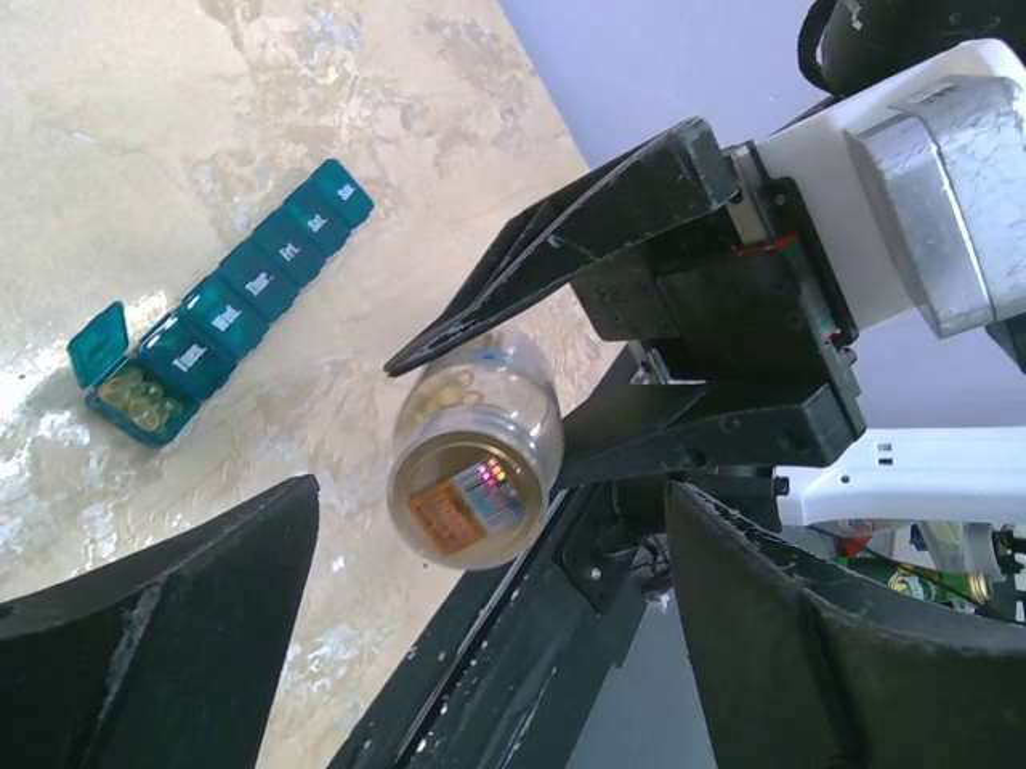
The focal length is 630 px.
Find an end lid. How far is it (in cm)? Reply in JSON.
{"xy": [100, 342], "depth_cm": 25.3}
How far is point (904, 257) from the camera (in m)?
0.120
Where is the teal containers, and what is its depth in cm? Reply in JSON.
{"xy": [225, 305], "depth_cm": 31.5}
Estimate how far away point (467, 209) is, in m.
0.496
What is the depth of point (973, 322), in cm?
11.6
